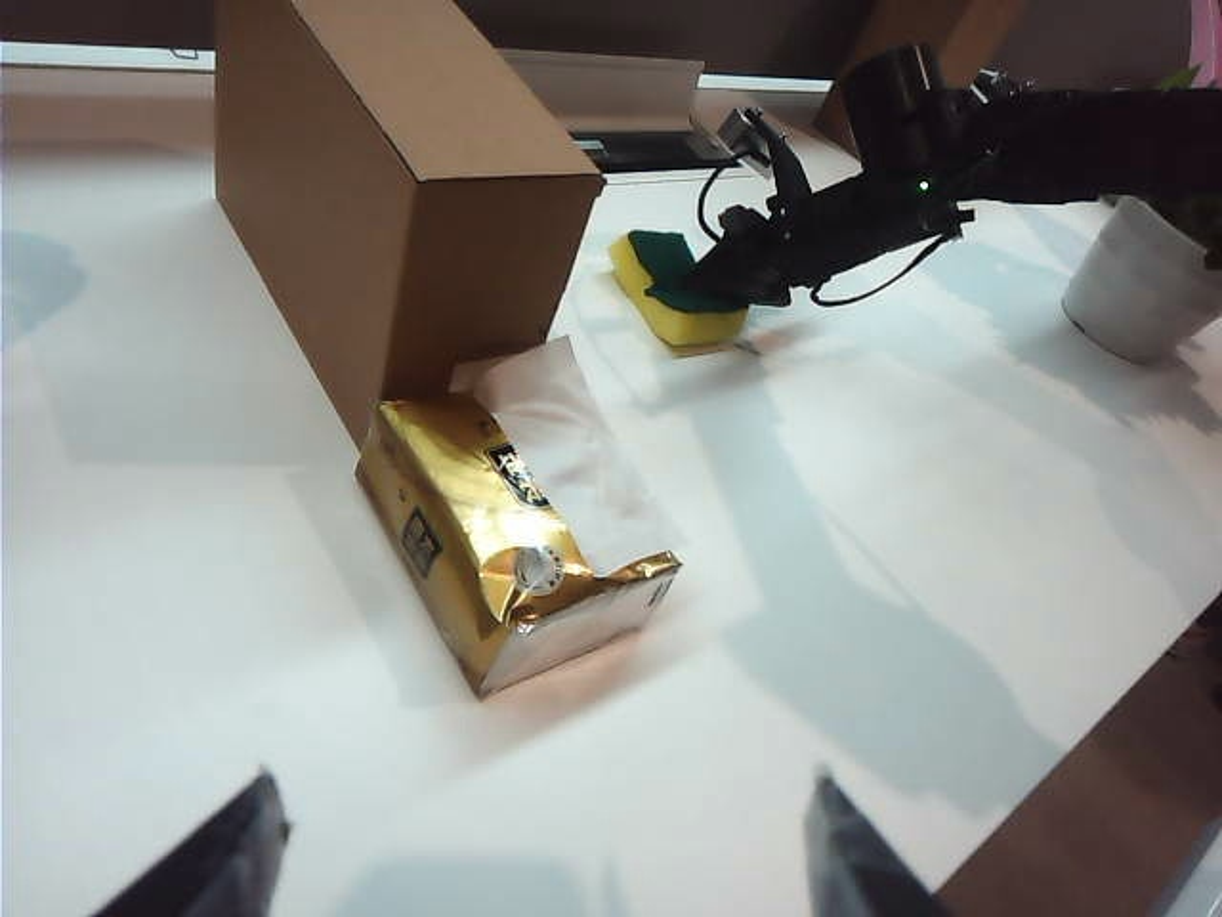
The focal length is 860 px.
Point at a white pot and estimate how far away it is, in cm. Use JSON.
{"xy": [1148, 279], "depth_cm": 83.0}
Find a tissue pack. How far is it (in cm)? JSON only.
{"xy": [505, 554], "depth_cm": 37.1}
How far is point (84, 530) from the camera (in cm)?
37.7
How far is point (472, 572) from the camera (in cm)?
37.1
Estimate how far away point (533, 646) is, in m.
0.376
